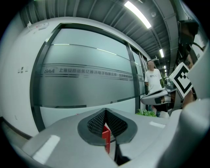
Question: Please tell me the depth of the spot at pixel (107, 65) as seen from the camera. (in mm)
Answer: 918 millimetres.

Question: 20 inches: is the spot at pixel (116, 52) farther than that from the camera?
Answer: Yep.

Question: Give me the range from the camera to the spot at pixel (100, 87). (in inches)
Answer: 31.3 inches.

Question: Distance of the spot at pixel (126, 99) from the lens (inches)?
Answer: 39.7 inches.

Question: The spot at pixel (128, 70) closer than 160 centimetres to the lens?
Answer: Yep.

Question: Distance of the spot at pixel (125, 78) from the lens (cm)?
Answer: 108.5 centimetres.

